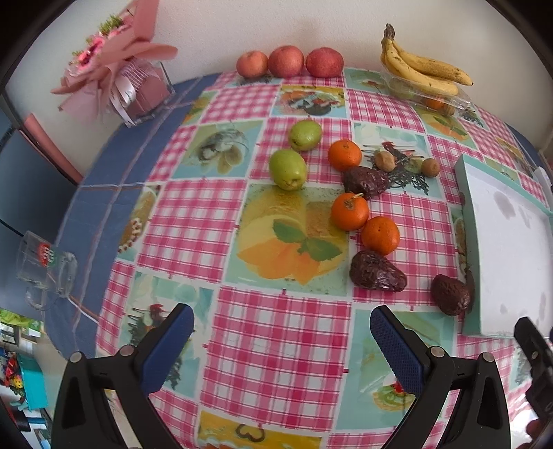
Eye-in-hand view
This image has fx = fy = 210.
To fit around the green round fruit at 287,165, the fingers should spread 3.7cm.
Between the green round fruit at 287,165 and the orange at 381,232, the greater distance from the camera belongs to the green round fruit.
